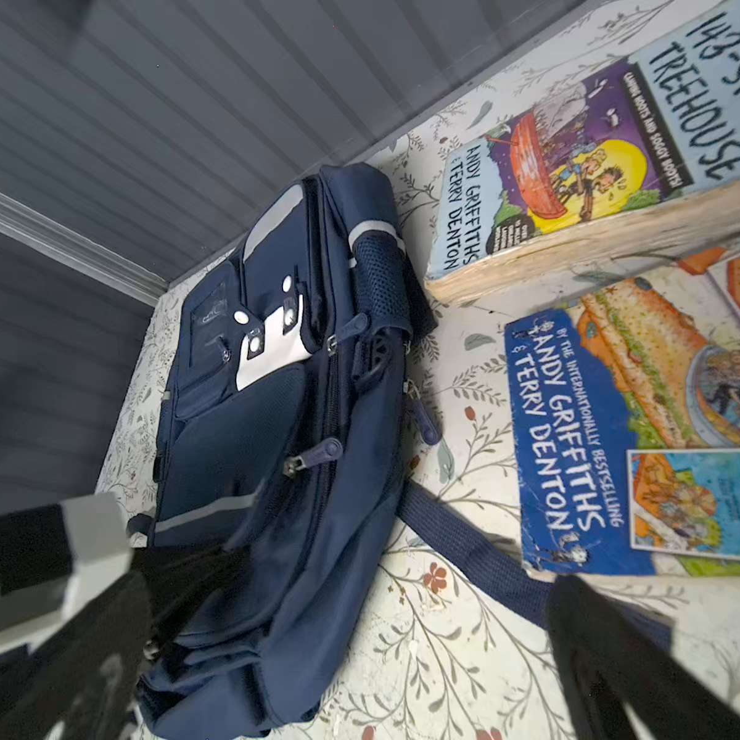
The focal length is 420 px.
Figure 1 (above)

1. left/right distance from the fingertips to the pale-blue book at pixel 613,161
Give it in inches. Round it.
Right by 6 inches.
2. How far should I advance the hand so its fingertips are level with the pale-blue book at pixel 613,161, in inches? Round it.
Approximately 7 inches.
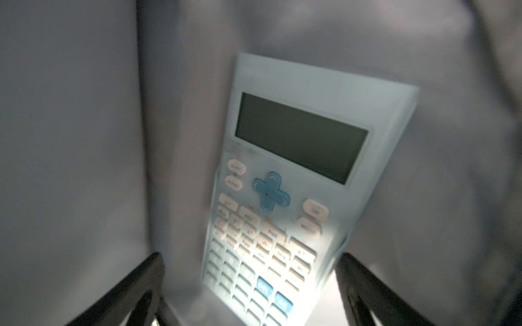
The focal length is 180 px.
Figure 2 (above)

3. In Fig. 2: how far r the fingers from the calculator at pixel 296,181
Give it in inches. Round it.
Approximately 2 inches.
